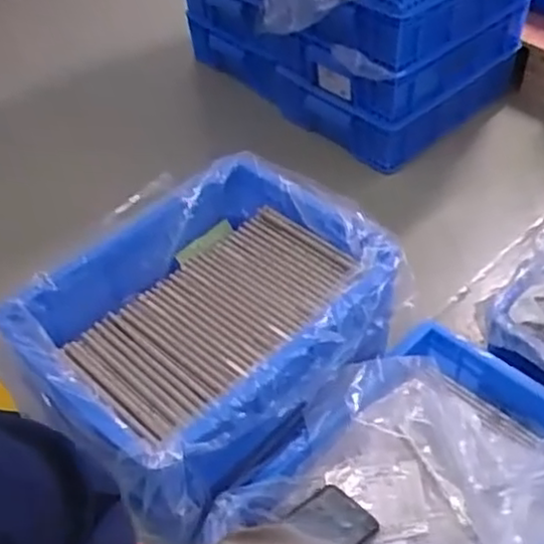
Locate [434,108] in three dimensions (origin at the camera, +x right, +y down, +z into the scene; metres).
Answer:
(0.297, -0.299, 1.315)

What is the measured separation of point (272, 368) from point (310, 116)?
0.732m

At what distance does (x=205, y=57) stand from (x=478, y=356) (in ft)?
3.164

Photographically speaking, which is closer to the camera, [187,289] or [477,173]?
[187,289]

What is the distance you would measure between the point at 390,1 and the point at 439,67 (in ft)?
0.687

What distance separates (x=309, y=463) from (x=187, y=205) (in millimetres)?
361

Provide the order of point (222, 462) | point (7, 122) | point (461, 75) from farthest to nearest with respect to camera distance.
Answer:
point (7, 122)
point (461, 75)
point (222, 462)

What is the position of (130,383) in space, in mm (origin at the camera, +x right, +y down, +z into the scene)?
(-158, 124, 818)

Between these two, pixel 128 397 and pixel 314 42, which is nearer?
pixel 128 397

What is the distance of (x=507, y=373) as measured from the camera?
2.991 ft

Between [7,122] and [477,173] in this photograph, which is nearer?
[477,173]

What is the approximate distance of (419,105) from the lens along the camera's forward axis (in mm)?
1276

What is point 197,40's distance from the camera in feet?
5.165

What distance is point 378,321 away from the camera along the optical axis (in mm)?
920

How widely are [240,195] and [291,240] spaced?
110mm

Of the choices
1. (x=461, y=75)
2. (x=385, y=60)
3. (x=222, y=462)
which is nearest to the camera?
(x=222, y=462)

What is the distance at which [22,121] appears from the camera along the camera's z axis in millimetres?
1484

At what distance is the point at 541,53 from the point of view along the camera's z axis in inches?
56.03

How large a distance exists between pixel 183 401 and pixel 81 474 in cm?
42.6

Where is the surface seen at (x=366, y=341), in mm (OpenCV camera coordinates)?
(121, 89, 929)

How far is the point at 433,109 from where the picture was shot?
131.7cm

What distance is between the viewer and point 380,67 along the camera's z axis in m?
1.170

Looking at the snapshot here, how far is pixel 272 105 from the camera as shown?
1.482 metres
